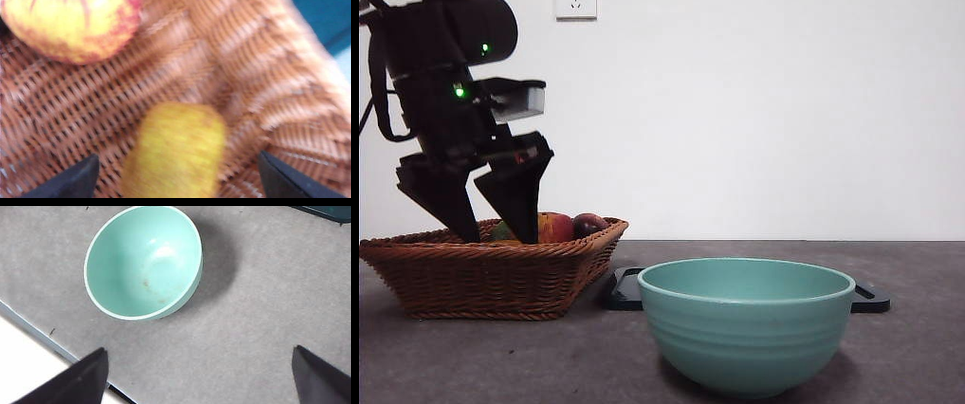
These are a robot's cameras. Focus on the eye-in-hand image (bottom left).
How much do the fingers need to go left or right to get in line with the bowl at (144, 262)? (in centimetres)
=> Left by 6.2 centimetres.
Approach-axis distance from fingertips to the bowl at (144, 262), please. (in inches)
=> 10.1 inches.
